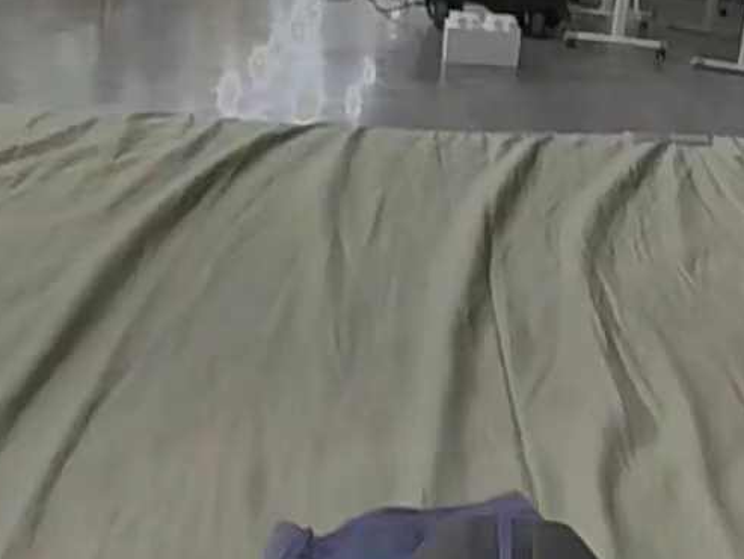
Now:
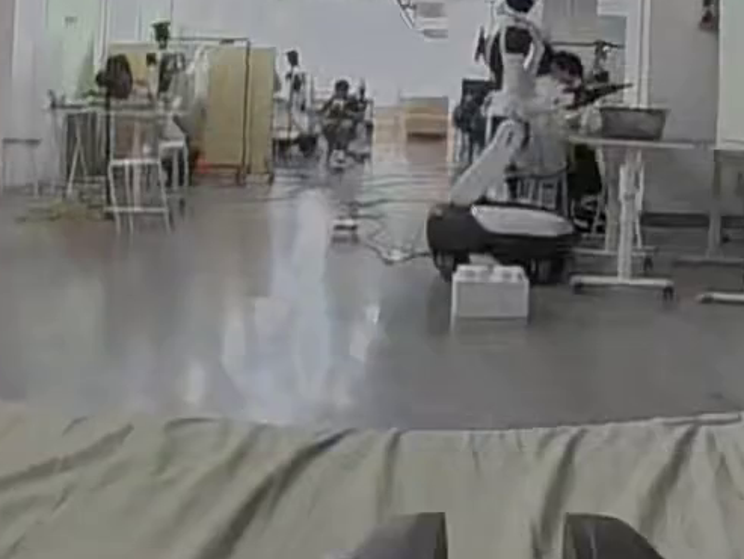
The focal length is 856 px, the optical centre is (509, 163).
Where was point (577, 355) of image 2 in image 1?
[563, 105]
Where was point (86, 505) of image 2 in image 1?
[41, 185]
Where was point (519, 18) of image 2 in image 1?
out of view
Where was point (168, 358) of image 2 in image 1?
[156, 100]
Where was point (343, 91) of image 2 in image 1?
out of view
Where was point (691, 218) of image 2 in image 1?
out of view
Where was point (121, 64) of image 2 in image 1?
out of view
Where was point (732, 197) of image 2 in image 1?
out of view
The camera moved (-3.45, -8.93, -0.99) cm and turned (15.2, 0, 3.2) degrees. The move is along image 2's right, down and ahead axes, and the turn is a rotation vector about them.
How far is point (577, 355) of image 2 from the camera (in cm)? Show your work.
Match in image 1: (563, 105)
Lens distortion: small
With the camera's turn undone = (563, 105) rotated by (-15.2, 0, -3.2) degrees = (567, 331)
Disparity in y = 331 - 355 = -24 px
Pixels from centre = 331 - 163 = 168 px
Depth = (focal length * move down - pixels from centre * move ahead) / disparity = (856 * (-8.93) - 168 * (-0.99)) / (-24) = (-7644.08 - (-166.32)) / (-24) = -7477.76 / (-24) = 311.6 cm
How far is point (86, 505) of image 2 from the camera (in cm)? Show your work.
Match in image 1: (41, 185)
Lens distortion: too large to triangulate
Depth by eye: about 72.0 cm
